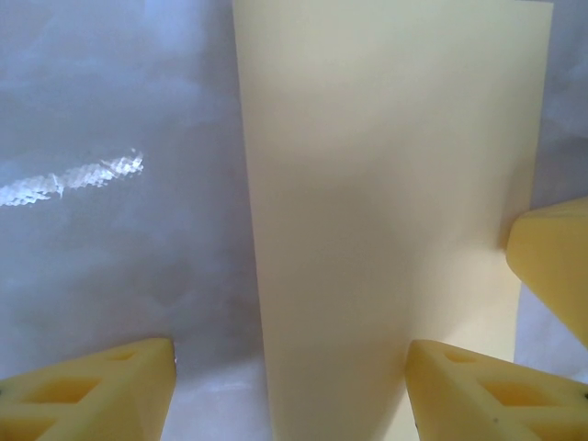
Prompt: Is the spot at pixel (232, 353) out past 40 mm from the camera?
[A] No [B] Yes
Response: B

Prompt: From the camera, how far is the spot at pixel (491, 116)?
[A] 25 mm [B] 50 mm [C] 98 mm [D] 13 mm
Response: C

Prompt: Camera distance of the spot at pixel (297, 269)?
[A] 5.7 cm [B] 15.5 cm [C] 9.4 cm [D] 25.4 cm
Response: C

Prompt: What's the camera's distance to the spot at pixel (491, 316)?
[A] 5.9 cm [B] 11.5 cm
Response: B

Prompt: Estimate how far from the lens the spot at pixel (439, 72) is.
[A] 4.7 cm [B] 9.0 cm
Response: B

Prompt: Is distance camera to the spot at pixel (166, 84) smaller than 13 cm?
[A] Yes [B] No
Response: A

